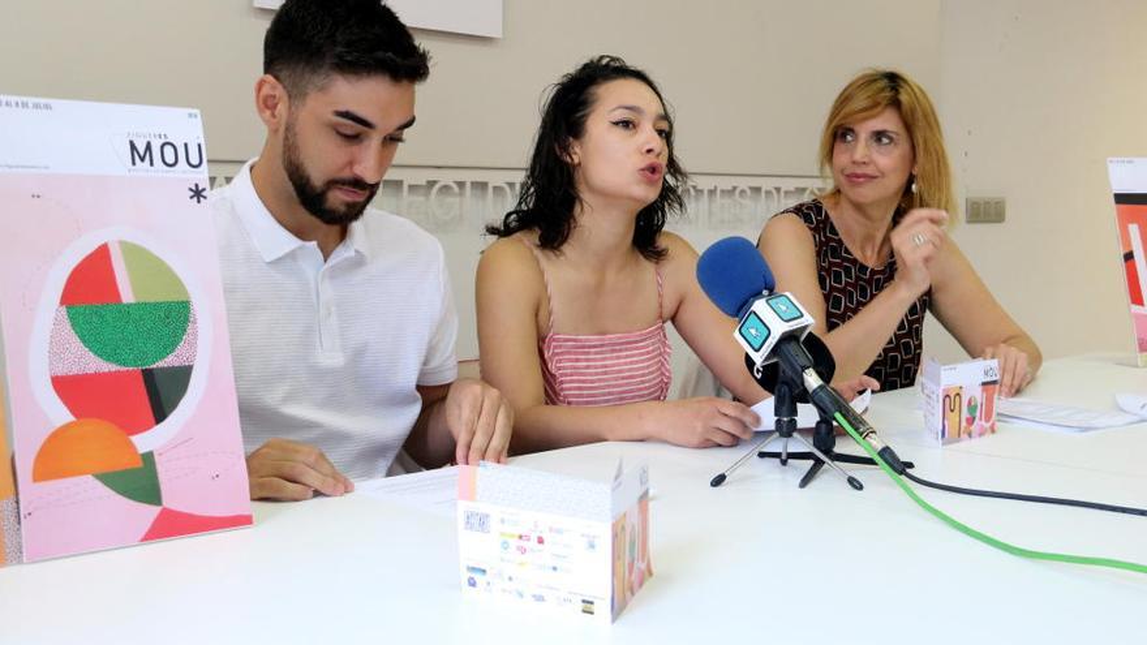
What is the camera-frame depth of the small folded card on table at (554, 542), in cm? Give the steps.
Edges: (458, 542), (650, 542)
True span parallel to the image plane ≈ 15.4 cm
Span in the image = 650 - 458 = 192 px
Focal length ≈ 1000 px
Depth = focal length · true span / span in the image = 1000 · 15.4 / 192 = 80.2 cm
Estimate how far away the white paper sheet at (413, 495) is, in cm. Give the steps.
Edges: (357, 484), (458, 498)
True span parallel to the image plane ≈ 11.8 cm
Span in the image = √((458 - 357)² + (498 - 484)²) = 102 px
Depth = focal length · true span / span in the image = 1000 · 11.8 / 102 = 115.7 cm
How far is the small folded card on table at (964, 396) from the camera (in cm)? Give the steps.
Edges: (960, 362), (960, 441)
True span parallel to the image plane ≈ 11.2 cm
Span in the image = 441 - 362 = 79 px
Depth = focal length · true span / span in the image = 1000 · 11.2 / 79 = 141.8 cm
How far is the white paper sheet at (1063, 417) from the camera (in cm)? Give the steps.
Edges: (997, 407), (1146, 422)
True span parallel to the image plane ≈ 24.1 cm
Span in the image = √((1146 - 997)² + (422 - 407)²) = 150 px
Depth = focal length · true span / span in the image = 1000 · 24.1 / 150 = 160.7 cm
